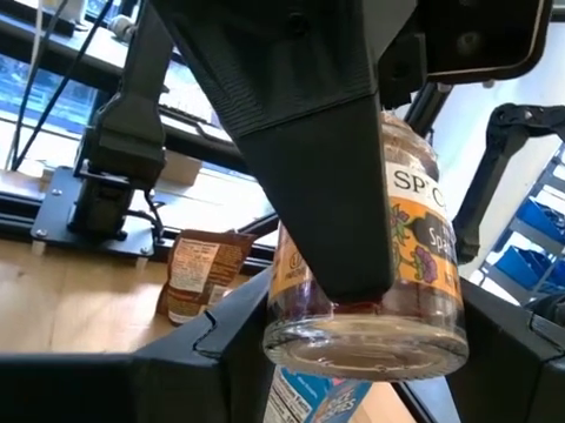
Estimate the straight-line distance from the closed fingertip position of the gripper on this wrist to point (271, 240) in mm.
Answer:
519

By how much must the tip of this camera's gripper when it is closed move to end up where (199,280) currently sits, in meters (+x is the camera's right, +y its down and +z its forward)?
(-0.107, 0.053, 0.303)

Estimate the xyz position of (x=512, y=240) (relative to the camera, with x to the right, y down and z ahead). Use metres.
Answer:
(1.745, 0.219, 2.719)

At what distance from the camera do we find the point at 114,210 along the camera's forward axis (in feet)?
1.565

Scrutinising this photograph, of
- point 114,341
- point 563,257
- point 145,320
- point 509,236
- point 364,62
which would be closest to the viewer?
point 364,62

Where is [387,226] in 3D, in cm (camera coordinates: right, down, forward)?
(2.0, 0.3, 6.9)

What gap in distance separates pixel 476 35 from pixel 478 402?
0.377ft

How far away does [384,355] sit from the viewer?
76 millimetres

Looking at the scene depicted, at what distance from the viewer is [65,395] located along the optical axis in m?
0.037

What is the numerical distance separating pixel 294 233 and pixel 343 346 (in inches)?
0.94

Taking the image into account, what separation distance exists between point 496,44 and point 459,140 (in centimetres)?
279.5

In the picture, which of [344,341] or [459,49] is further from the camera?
[459,49]

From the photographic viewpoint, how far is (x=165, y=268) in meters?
0.512

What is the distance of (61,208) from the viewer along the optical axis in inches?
19.48

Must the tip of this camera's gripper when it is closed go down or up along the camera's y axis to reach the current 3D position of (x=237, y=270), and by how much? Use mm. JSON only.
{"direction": "down", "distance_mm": 44}

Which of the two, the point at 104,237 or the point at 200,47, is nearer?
the point at 200,47

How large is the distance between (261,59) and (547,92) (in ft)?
9.092

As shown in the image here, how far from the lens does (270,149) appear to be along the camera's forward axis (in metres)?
0.070

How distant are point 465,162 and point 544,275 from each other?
0.943 metres

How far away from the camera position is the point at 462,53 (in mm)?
131

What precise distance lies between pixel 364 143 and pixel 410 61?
90 millimetres

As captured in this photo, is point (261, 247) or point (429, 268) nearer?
point (429, 268)

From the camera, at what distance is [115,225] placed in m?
0.486

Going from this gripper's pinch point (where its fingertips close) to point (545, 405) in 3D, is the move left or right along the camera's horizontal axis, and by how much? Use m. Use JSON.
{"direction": "right", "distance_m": 0.019}

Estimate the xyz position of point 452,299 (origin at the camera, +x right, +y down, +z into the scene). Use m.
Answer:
(0.035, 0.018, 0.074)

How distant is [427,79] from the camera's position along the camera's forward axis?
14.3 cm

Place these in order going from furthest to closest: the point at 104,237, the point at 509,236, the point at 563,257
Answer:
1. the point at 509,236
2. the point at 563,257
3. the point at 104,237
